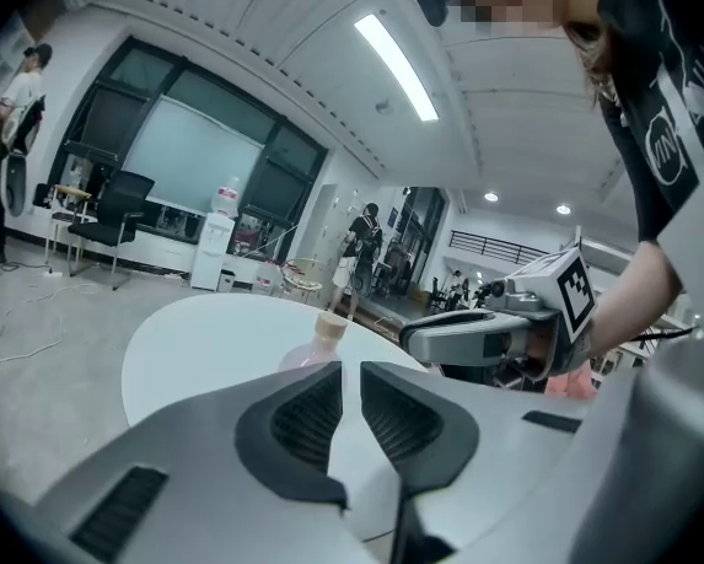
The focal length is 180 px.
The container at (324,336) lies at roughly 0.17 m from the camera.
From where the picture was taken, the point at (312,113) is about 2.01 m away.
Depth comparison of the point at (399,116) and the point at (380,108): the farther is the point at (399,116).
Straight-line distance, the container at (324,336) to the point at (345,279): 2.51 m.
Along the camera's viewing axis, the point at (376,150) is 2.81 m out.
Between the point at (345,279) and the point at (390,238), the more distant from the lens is the point at (390,238).
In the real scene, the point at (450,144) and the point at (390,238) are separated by 2.54 m, point to point.
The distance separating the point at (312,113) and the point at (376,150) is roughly 1.28 m.
